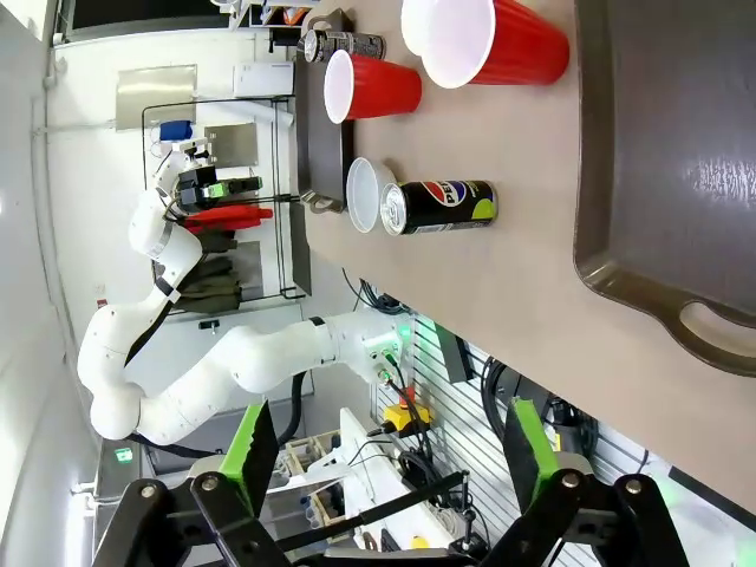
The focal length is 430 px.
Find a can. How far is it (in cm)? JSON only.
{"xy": [416, 207], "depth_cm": 39.6}
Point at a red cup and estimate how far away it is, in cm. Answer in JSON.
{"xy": [366, 88], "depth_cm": 47.4}
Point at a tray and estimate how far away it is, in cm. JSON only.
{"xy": [665, 230], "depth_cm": 27.0}
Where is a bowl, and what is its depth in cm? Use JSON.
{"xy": [369, 176], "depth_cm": 61.3}
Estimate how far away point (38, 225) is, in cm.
291.1
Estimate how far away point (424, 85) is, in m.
0.52
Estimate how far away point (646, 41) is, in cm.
24.2
